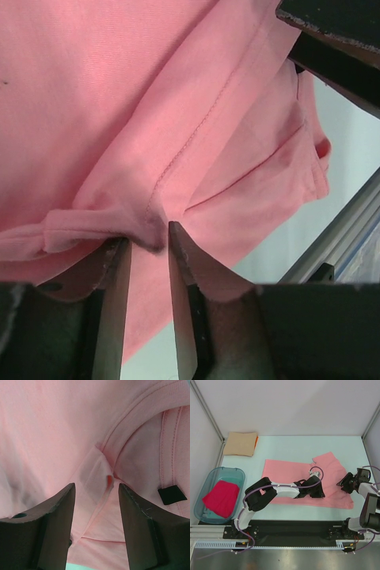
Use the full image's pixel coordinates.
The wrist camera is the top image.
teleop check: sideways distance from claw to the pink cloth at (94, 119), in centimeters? Looks like 2.2 cm left.
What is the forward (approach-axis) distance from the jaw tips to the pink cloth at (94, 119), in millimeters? Approx. 26 mm.
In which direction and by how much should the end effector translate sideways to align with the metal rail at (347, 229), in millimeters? That's 237 mm right.
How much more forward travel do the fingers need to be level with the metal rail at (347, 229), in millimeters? 117 mm.
